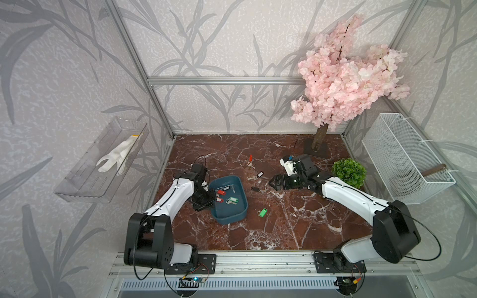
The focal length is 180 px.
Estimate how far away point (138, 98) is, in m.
0.926
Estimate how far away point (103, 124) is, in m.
0.711
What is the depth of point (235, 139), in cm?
120.7
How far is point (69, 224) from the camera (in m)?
0.581
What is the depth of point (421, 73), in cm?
72.9
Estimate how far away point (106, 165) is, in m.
0.667
